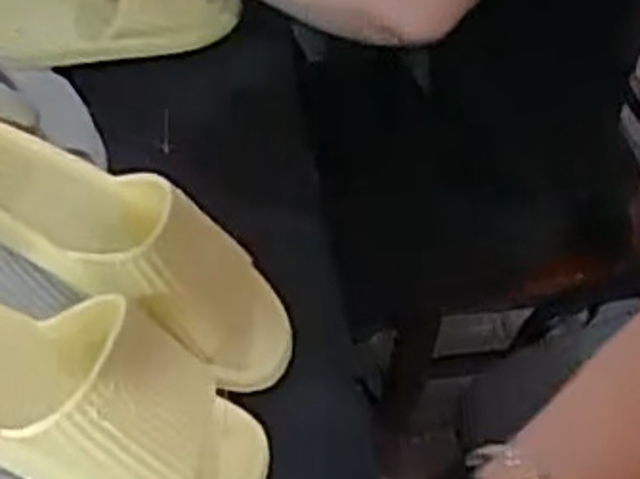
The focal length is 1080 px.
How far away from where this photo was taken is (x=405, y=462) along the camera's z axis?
4.357 ft

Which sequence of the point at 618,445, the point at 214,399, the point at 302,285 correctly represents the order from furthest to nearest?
the point at 302,285, the point at 214,399, the point at 618,445

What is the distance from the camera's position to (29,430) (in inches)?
22.32

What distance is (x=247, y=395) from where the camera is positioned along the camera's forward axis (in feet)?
2.29

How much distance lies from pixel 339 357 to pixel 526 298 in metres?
0.24

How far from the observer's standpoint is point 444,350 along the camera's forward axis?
137.0cm

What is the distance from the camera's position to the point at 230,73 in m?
0.99

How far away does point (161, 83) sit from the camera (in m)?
0.98

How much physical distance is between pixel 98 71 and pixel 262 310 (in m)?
0.34

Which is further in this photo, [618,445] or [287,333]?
[287,333]

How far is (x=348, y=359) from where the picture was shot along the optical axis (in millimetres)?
1305

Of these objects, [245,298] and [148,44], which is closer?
[245,298]

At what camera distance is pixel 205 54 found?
3.219 feet

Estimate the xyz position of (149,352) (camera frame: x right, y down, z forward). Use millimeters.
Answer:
(-100, 66, 644)

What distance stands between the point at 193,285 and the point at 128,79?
0.35 m

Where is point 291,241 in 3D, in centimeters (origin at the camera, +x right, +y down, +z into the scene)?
(-3.1, 0.1, 118.3)

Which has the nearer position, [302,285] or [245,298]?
[245,298]

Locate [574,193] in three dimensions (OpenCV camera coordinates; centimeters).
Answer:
(34.2, -6.2, 144.2)

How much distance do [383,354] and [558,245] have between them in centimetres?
30.1

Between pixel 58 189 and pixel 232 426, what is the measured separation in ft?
0.64

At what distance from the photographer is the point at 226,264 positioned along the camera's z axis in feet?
2.37

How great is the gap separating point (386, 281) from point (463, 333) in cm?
14.4

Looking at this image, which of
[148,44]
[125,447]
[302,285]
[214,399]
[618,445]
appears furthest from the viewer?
[302,285]
